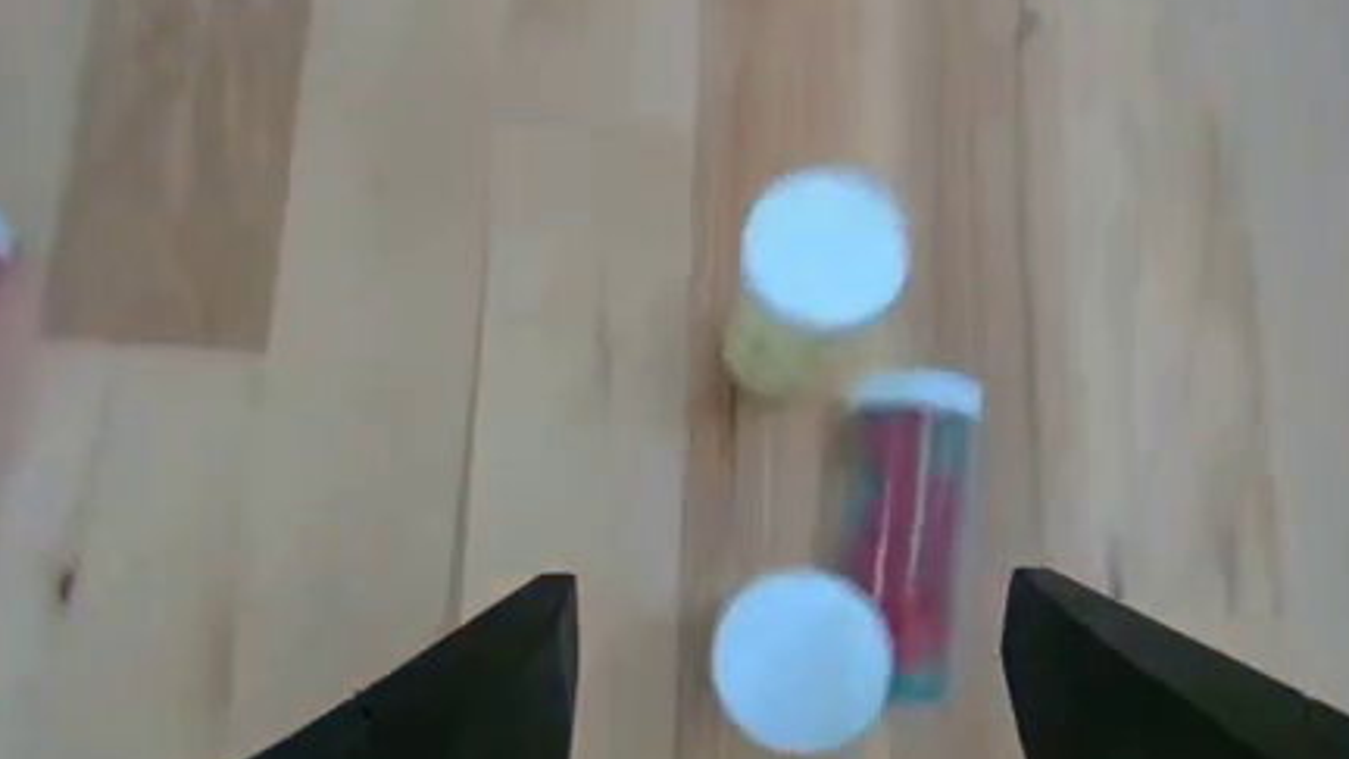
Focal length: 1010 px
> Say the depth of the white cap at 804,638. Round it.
around 15 centimeters
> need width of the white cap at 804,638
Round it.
around 3 centimeters
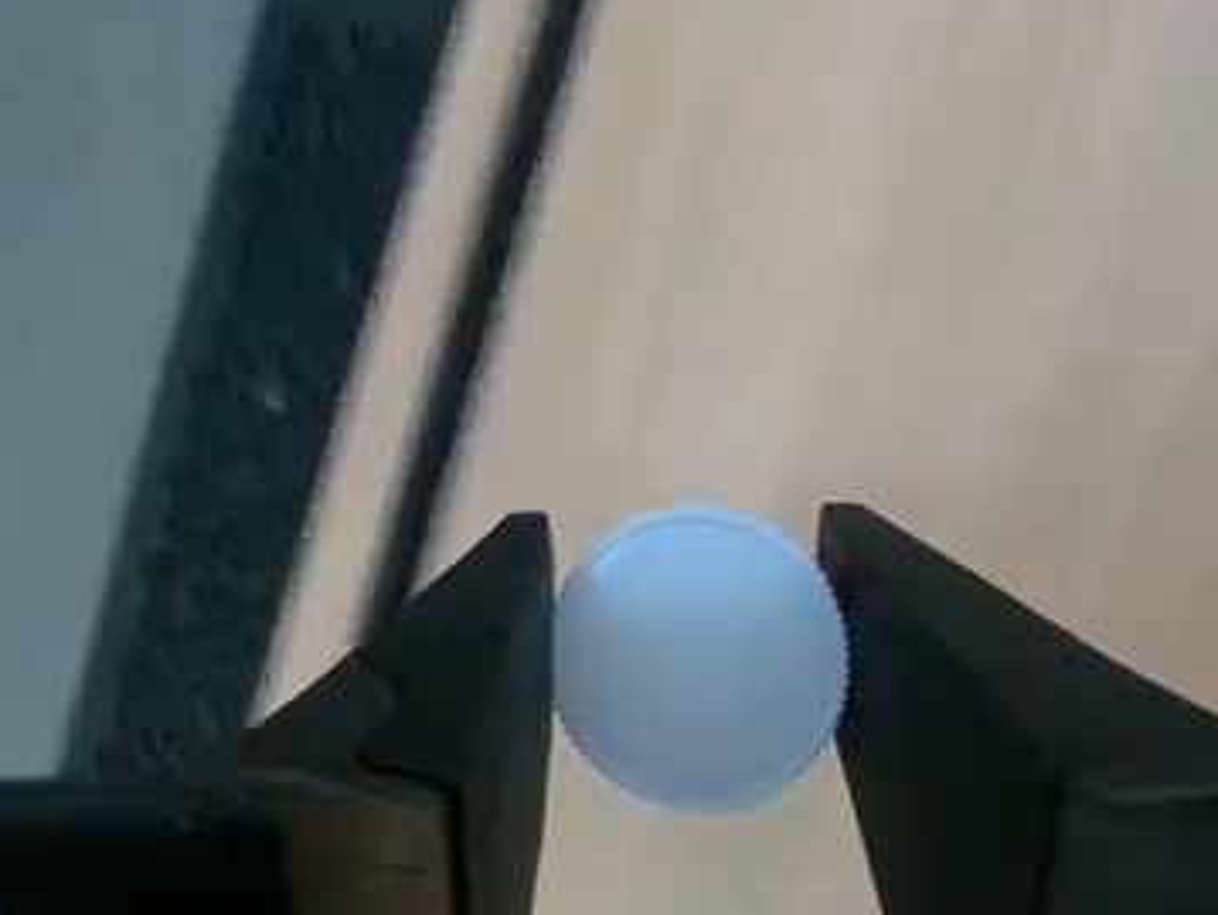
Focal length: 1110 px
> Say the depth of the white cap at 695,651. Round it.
around 9 centimeters
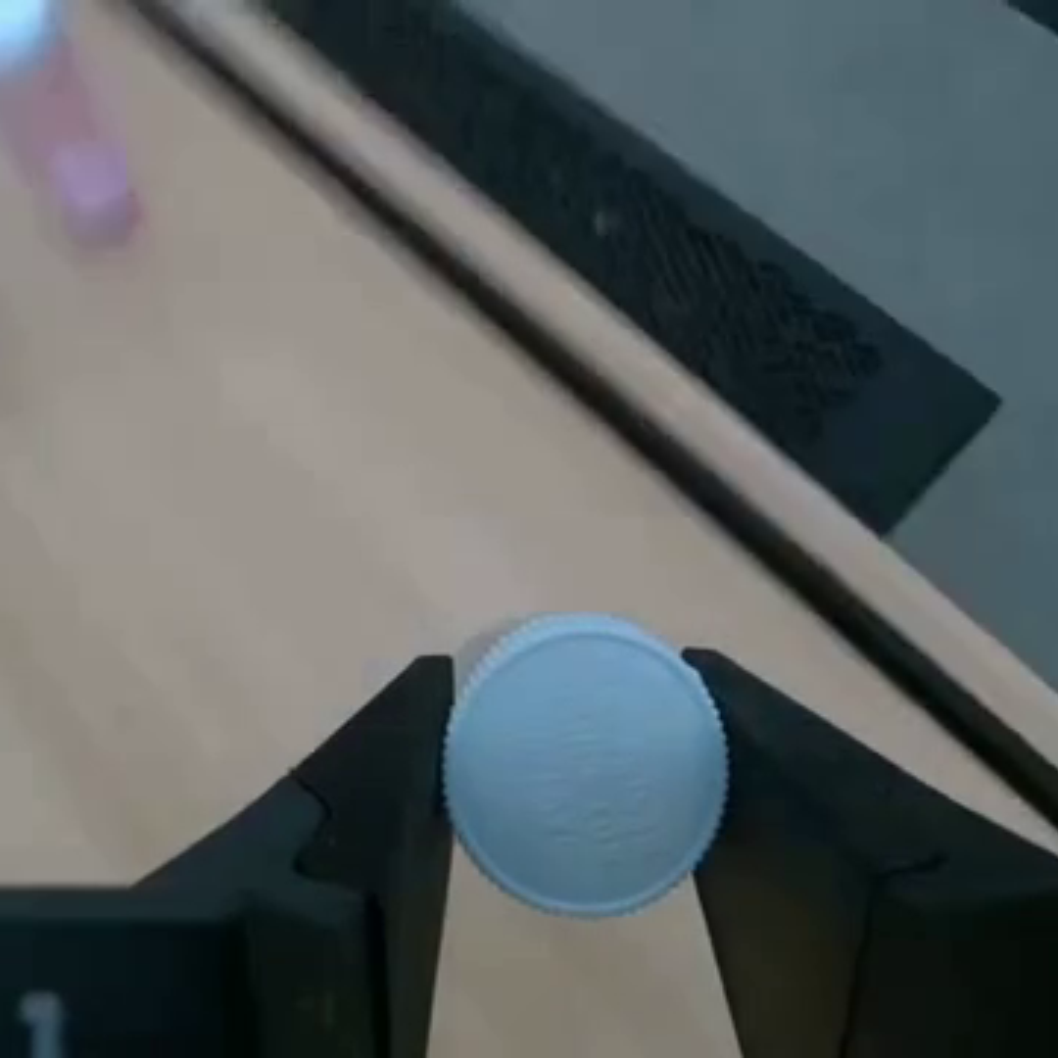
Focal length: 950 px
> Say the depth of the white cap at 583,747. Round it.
around 8 centimeters
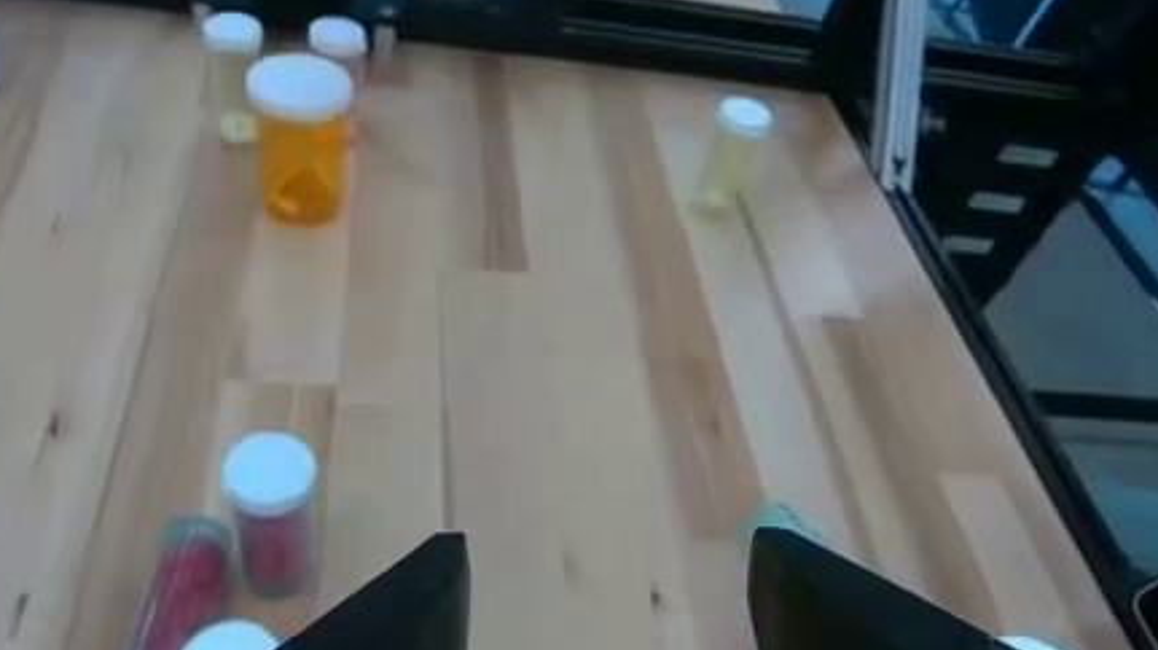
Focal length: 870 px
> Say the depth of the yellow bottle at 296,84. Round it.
around 38 centimeters
